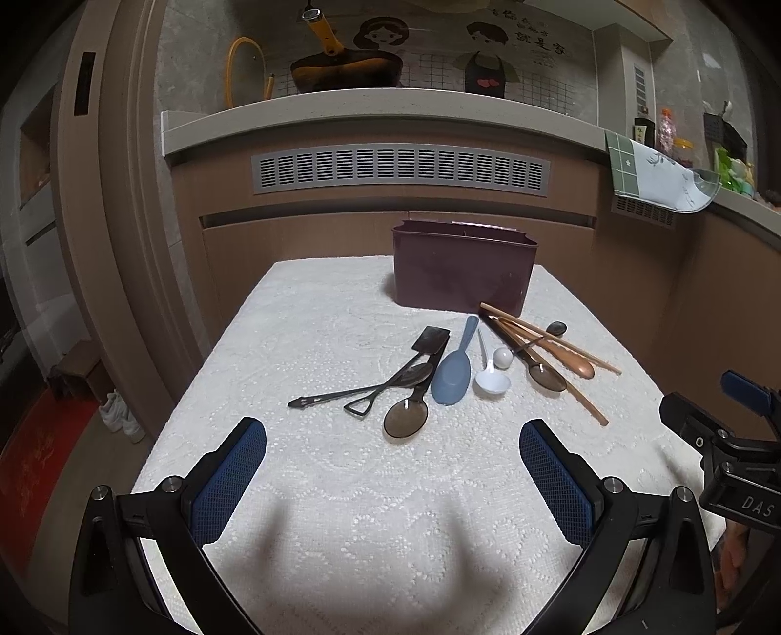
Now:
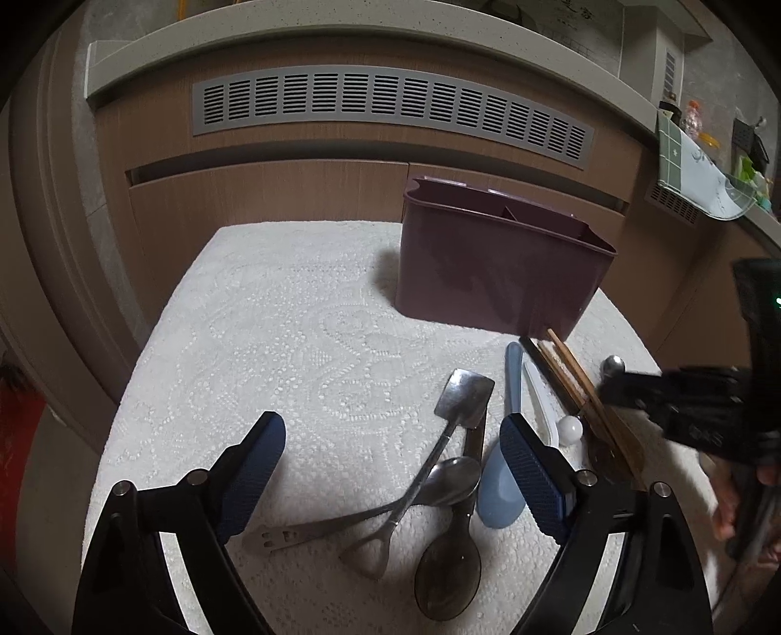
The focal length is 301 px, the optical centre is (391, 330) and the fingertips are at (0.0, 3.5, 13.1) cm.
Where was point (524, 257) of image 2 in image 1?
[477, 259]
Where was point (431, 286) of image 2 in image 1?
[416, 286]
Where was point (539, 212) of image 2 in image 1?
[489, 230]
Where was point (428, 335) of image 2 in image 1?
[414, 314]
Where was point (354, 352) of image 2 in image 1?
[366, 322]
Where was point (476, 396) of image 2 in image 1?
[437, 338]
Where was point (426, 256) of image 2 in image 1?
[410, 267]
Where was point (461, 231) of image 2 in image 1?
[432, 248]
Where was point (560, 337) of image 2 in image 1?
[509, 311]
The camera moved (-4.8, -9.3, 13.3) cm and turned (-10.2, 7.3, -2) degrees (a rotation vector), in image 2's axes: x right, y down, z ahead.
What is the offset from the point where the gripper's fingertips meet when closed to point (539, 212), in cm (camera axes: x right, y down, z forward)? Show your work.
Match in image 1: (489, 230)
Lens distortion: too large to triangulate
Depth ~ 25.1 cm
Right of the camera ~ 14.5 cm
Down from the camera ~ -11.5 cm
Offset = (right, down, depth) - fingertips = (14.5, -11.5, 25.1) - (0.0, 3.5, 13.1) = (14.5, -15.0, 12.0) cm
Between the fingers? no
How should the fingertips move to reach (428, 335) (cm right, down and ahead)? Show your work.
Match in image 1: (414, 314)
Lens distortion: small
With the camera's turn undone = (414, 314) rotated by (10.2, -7.3, 2) degrees = (377, 259)
Disparity in y = 259 - 335 = -76 px
Pixels from centre = 259 - 330 = -71 px
Depth = (focal length * move down - pixels from centre * move ahead) / disparity = (301 * (-9.3) - (-71) * 13.3) / (-76) = (-2799.3 - (-944.3)) / (-76) = -1855 / (-76) = 24.4 cm
Right of the camera = (x - centre x) * depth / focal length = (428 - 391) * 24.4 / 301 = 3.0 cm
Down from the camera = (y - centre y) * depth / focal length = (335 - 330) * 24.4 / 301 = 0.4 cm
Offset = (right, down, depth) - fingertips = (3.0, 0.4, 24.4) - (0.0, 3.5, 13.1) = (3.0, -3.1, 11.3) cm
Between the fingers? no
